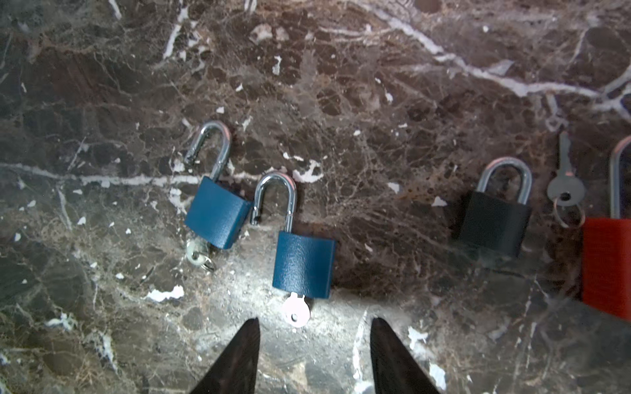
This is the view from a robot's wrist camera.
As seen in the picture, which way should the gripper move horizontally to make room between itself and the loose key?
Left.

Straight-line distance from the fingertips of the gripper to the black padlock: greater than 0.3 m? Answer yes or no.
No.

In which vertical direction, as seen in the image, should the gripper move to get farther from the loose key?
Down.

